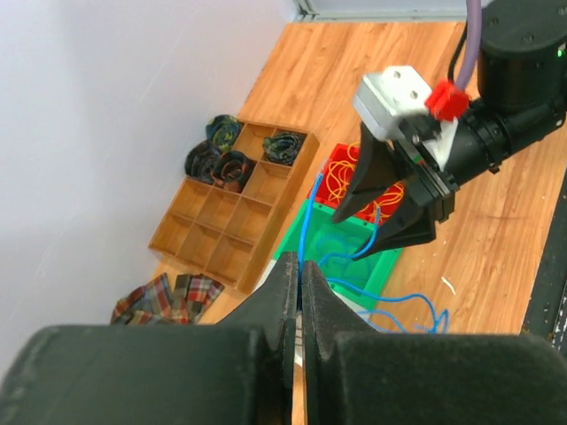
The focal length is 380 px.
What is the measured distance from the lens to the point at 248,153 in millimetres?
857

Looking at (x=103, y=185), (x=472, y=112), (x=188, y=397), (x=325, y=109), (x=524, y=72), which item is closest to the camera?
(x=188, y=397)

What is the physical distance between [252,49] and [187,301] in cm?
61.8

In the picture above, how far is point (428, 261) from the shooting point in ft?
2.03

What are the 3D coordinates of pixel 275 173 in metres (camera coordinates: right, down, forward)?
(-0.015, -0.081, 0.812)

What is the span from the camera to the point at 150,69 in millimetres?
749

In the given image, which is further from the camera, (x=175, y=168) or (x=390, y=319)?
(x=175, y=168)

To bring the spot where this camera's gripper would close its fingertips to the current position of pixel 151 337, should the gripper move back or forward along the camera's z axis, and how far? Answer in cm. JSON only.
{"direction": "back", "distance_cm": 11.5}

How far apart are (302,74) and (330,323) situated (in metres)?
0.91

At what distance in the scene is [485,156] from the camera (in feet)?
0.97

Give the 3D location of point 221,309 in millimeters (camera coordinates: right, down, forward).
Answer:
(-120, 190, 754)

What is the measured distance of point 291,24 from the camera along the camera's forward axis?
1.02m

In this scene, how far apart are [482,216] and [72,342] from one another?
0.67 metres

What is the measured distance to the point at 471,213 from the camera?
2.025ft

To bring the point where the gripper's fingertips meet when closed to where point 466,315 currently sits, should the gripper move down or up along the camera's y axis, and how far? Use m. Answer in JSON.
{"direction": "down", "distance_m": 0.136}

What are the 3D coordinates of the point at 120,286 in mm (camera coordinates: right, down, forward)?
(-341, 155, 812)

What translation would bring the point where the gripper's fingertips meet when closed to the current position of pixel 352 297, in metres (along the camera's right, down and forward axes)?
(0.101, 0.112, 0.443)

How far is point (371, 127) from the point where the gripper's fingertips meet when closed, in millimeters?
151

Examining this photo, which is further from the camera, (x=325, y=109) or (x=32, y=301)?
(x=325, y=109)

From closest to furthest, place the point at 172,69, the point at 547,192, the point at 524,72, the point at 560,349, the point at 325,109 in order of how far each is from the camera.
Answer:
1. the point at 524,72
2. the point at 560,349
3. the point at 547,192
4. the point at 172,69
5. the point at 325,109

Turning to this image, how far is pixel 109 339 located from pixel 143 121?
0.80 meters

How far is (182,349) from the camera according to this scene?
0.110 ft

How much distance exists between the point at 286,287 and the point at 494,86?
24.2cm

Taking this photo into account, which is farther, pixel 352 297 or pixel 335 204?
pixel 335 204

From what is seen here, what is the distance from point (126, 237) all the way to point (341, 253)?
0.44 meters

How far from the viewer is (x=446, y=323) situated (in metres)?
0.57

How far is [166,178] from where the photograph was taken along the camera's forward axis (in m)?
0.84
